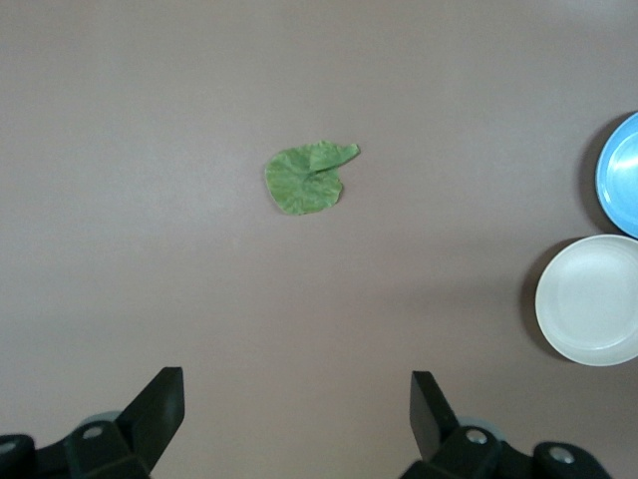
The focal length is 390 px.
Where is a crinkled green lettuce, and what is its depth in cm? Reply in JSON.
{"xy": [306, 179], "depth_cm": 59.0}
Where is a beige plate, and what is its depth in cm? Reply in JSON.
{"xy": [590, 299], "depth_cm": 58.9}
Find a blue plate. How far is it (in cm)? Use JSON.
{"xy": [623, 175], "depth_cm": 56.7}
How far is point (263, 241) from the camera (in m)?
0.60
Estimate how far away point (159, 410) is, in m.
0.13
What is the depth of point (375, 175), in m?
0.59
